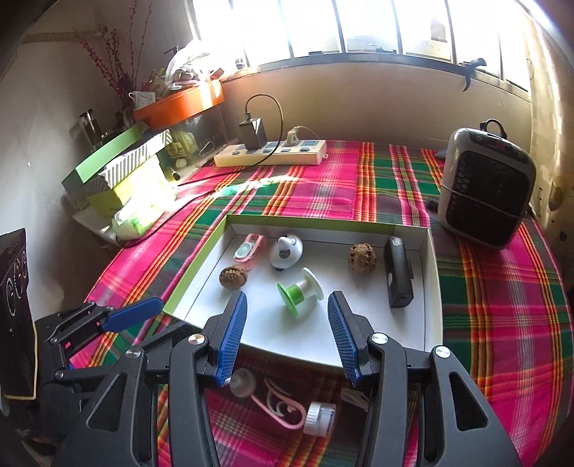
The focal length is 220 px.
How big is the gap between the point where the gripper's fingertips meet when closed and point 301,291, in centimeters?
5.9

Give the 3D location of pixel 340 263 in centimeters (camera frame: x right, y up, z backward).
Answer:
(5.8, -2.4, -22.8)

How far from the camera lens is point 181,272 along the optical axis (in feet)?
0.870

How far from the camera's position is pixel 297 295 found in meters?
0.186

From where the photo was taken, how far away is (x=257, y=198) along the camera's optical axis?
1.152 feet

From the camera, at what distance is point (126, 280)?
275mm

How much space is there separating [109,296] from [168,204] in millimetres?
213

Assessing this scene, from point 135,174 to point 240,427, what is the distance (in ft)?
1.653

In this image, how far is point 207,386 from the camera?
0.063 metres

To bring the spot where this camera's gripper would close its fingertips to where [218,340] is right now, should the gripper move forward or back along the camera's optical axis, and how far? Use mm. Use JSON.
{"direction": "back", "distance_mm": 52}

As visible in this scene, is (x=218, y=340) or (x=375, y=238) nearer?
(x=218, y=340)

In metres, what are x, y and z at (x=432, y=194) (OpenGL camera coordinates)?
(0.229, 0.072, -0.284)

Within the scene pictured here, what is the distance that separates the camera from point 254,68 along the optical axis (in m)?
0.479

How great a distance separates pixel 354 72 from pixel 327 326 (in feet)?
1.756

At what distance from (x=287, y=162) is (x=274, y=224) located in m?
0.211

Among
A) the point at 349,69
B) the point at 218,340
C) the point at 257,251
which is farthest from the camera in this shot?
the point at 349,69

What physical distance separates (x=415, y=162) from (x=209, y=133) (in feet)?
1.797

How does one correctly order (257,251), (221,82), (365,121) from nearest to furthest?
(257,251) → (365,121) → (221,82)

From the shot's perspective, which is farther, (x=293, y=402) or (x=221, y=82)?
(x=221, y=82)

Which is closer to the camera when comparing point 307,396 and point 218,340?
point 218,340

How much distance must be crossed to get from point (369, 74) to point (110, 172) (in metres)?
0.602

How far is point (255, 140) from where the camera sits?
436 millimetres

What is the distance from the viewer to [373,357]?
7.1cm

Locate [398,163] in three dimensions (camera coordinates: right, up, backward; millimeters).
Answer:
(216, 148, -364)

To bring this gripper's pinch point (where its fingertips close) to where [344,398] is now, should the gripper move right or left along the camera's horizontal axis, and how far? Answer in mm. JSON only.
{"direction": "right", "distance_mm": 43}

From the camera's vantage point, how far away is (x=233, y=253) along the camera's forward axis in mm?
270

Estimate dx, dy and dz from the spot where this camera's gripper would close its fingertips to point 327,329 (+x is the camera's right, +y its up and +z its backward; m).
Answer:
(0.036, -0.041, -0.051)
